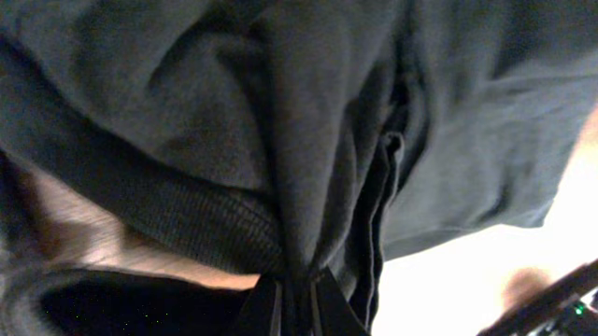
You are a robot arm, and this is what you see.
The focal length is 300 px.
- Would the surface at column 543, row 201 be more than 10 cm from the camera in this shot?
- Yes.
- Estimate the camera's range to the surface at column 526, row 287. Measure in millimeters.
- Around 424 mm.
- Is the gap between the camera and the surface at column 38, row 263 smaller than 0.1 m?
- No.
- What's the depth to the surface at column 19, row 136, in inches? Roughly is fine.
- Around 5 in.
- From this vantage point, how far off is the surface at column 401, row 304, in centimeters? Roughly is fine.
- Around 32 cm.
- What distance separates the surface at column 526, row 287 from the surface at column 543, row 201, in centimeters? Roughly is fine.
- Around 24 cm.
